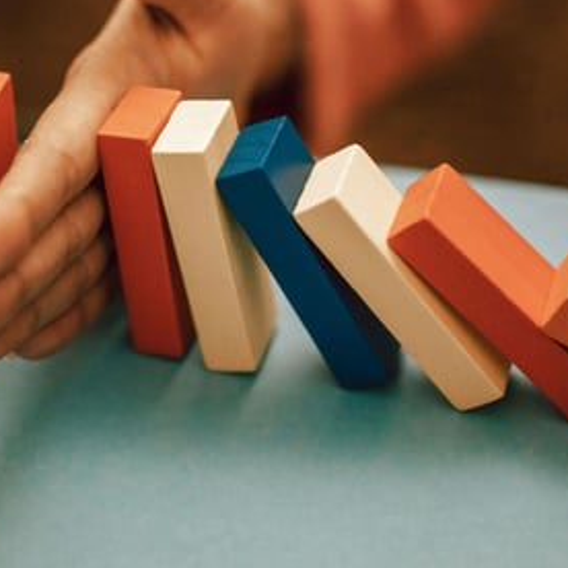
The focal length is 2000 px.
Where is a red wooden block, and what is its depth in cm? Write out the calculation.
Position in the image: (145, 223)
Edges: (128, 91), (159, 355)
Size in the image = sqrt((159 - 128)^2 + (355 - 91)^2) = 266 px
Actual size: about 7.4 cm
Distance from the camera = focal length * actual size / size in the image = 2000 * 7.4 / 266 = 55.6 cm
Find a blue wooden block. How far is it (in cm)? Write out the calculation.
Position in the image: (297, 258)
Edges: (241, 132), (371, 385)
Size in the image = sqrt((371 - 241)^2 + (385 - 132)^2) = 284 px
Actual size: about 7.8 cm
Distance from the camera = focal length * actual size / size in the image = 2000 * 7.8 / 284 = 54.9 cm
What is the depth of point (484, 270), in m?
0.54
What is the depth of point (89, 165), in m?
0.55
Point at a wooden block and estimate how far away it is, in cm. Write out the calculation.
Position in the image: (213, 239)
Edges: (184, 101), (241, 371)
Size in the image = sqrt((241 - 184)^2 + (371 - 101)^2) = 276 px
Actual size: about 7.6 cm
Distance from the camera = focal length * actual size / size in the image = 2000 * 7.6 / 276 = 55.1 cm
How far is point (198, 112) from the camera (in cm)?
55.5
